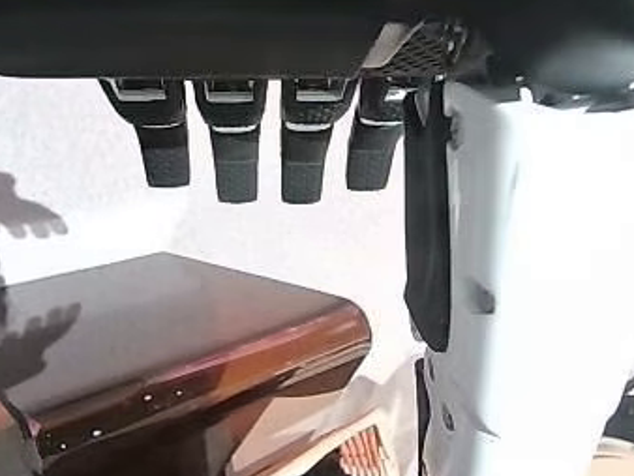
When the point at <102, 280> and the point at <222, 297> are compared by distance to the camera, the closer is the point at <222, 297>.
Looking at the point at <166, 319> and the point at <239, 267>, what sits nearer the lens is the point at <166, 319>.
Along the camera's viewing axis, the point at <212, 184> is 0.796 m out.
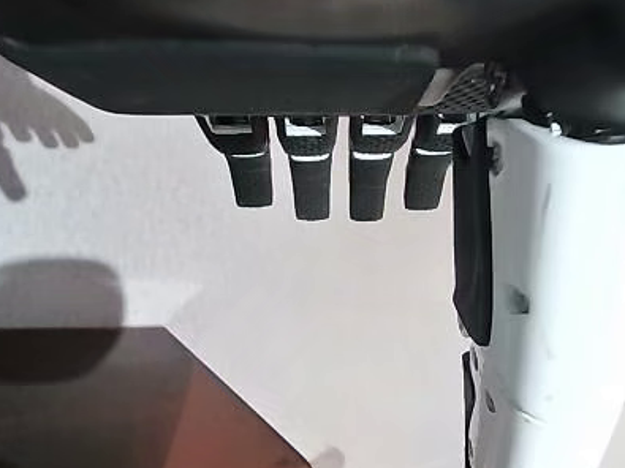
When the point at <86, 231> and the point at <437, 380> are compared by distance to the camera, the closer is the point at <86, 231>.
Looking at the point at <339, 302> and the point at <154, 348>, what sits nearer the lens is the point at <154, 348>.
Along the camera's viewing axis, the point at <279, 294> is 0.871 m out.
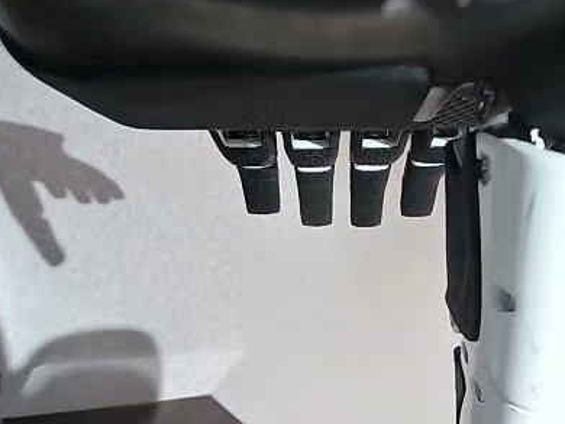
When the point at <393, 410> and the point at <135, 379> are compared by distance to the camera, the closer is the point at <135, 379>.
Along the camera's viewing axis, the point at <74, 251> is 0.610 m out.
